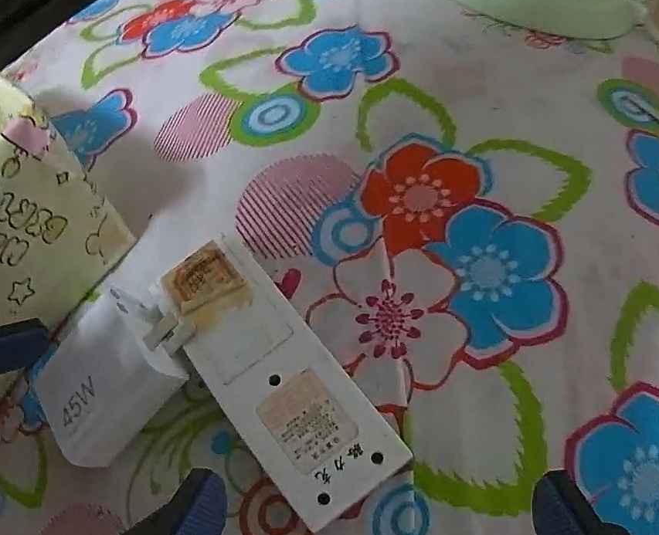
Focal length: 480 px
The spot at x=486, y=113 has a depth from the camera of 251 mm.
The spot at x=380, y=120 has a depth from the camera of 253 mm.
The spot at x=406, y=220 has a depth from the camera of 218 mm.
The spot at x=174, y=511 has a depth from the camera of 90 mm.
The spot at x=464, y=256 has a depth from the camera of 205 mm.
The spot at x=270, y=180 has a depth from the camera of 238 mm.
